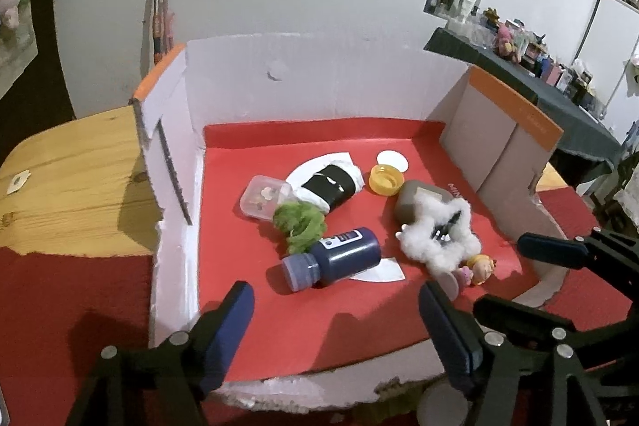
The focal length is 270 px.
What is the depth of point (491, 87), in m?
0.218
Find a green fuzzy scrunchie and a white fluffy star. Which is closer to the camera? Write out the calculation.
Green fuzzy scrunchie: pixel (300, 223), depth ≈ 17.2 cm
White fluffy star: pixel (441, 237), depth ≈ 19.5 cm
Comparison: 17.2 < 19.5
Closer: green fuzzy scrunchie
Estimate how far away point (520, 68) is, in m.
1.010
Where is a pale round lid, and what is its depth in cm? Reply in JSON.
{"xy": [441, 411], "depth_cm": 10.7}
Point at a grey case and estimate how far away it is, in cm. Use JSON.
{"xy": [407, 197], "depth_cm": 21.1}
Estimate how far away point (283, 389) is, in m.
0.106
